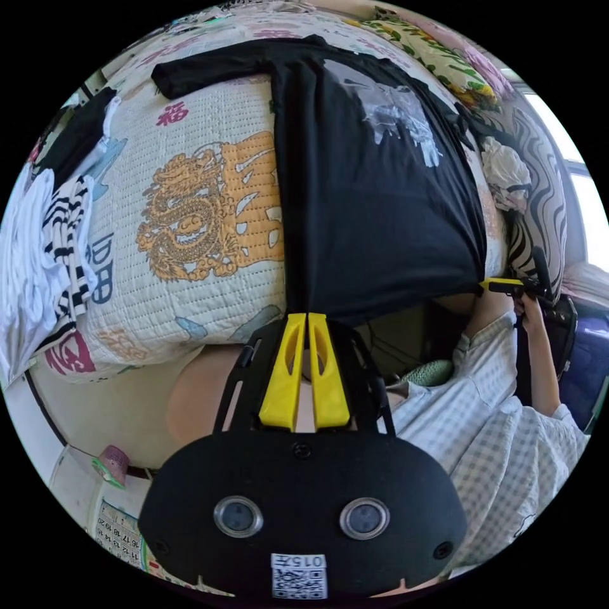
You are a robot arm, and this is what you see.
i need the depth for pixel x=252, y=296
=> 7.2 in.
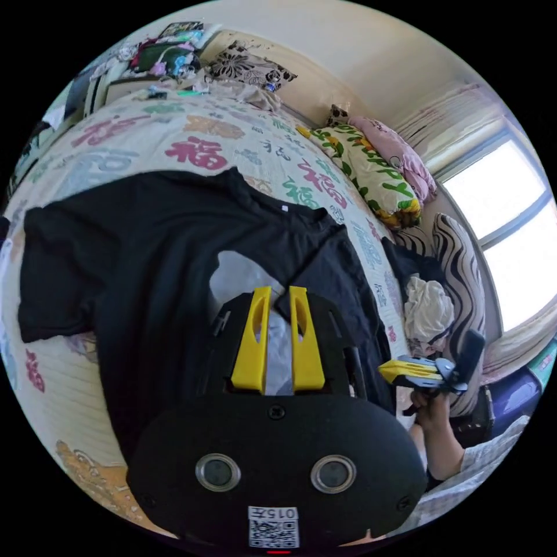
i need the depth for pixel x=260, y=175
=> 11.9 in.
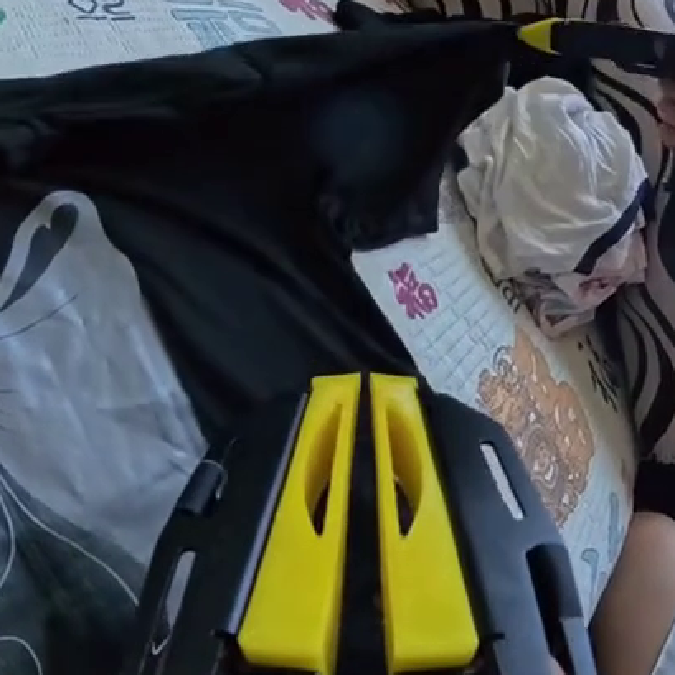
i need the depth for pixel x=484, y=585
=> 2.5 in.
